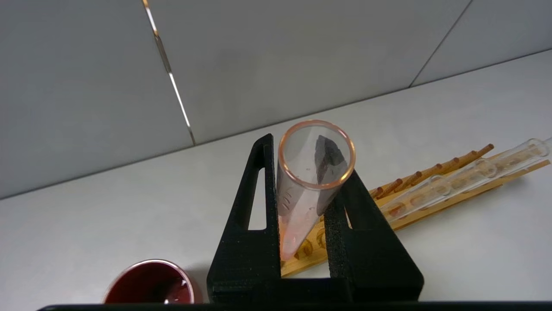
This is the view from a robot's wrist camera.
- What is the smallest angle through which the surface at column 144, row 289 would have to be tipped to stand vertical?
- about 7 degrees
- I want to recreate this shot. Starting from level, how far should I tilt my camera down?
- about 61 degrees
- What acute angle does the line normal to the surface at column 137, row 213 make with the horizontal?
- about 90 degrees
